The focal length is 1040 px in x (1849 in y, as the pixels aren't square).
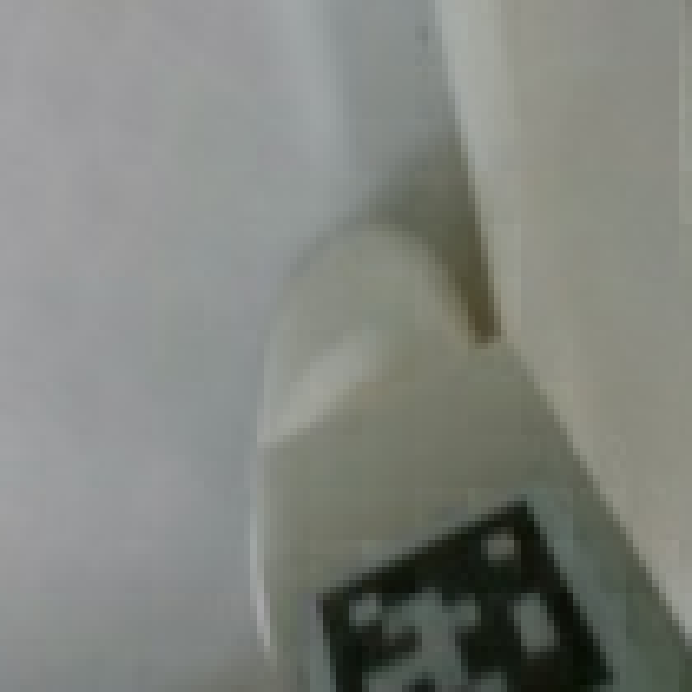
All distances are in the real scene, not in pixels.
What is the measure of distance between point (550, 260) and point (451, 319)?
1.6cm

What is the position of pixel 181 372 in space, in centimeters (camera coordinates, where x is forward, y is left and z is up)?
(15.1, 2.4, -0.2)

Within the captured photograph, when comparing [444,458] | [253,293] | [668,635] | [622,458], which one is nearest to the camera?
[668,635]

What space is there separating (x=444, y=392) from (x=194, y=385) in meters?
0.05

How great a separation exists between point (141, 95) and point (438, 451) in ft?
0.19

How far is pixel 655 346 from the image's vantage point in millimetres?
125

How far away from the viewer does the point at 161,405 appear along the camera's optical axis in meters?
0.15

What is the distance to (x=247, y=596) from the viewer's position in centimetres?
15.7

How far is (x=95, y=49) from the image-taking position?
14.2 centimetres

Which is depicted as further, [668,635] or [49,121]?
[49,121]

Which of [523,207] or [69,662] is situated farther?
[69,662]

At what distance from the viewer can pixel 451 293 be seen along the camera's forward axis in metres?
0.14

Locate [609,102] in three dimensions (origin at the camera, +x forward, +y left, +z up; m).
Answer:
(0.119, -0.030, 0.016)

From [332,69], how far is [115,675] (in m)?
0.06

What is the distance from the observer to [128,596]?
15.7cm

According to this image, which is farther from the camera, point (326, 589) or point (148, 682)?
point (148, 682)

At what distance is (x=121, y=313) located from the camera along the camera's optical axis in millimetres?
149

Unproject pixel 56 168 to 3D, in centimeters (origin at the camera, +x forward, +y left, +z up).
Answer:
(14.5, 4.0, 1.4)

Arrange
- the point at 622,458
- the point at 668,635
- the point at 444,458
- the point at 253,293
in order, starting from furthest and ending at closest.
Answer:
the point at 253,293
the point at 622,458
the point at 444,458
the point at 668,635

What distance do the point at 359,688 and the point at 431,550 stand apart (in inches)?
0.50

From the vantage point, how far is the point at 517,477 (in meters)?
0.10

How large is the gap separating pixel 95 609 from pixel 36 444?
17mm

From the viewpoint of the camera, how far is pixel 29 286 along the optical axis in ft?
0.49
